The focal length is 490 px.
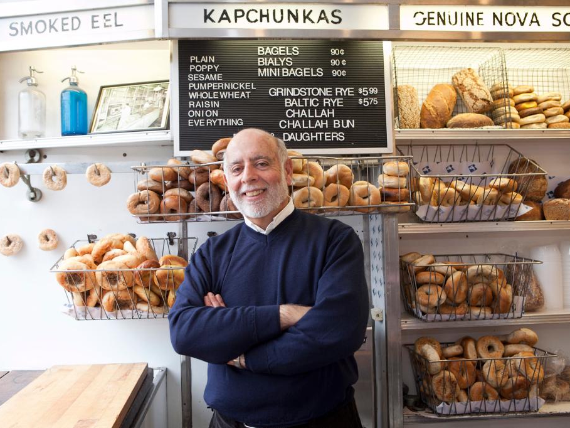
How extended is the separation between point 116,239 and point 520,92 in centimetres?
216

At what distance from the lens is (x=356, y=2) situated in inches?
82.8

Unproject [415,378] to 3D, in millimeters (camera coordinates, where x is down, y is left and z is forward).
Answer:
(803, -636, 2389)

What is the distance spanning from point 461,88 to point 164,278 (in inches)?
69.3

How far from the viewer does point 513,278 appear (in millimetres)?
2286

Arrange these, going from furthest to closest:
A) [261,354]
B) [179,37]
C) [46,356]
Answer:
[46,356]
[179,37]
[261,354]

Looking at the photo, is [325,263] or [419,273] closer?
[325,263]

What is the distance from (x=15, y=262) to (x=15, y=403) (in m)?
0.98

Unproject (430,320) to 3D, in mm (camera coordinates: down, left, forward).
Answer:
(485, -664, 2235)

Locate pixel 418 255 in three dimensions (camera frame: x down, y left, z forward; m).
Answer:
(0.20, -0.65, 2.37)

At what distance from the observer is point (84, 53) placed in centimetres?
246

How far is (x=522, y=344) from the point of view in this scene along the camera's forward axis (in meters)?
2.38

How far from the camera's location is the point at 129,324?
7.99 ft

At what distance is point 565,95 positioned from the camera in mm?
2786

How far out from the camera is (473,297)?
7.38ft

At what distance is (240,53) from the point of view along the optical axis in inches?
90.2

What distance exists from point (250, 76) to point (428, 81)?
3.47 feet

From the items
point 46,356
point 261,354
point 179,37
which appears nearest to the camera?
point 261,354

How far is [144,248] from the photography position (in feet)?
6.77

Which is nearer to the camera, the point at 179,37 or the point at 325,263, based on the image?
the point at 325,263

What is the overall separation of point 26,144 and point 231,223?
3.45 ft

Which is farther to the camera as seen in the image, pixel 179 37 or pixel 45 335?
pixel 45 335

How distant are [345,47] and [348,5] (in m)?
0.24
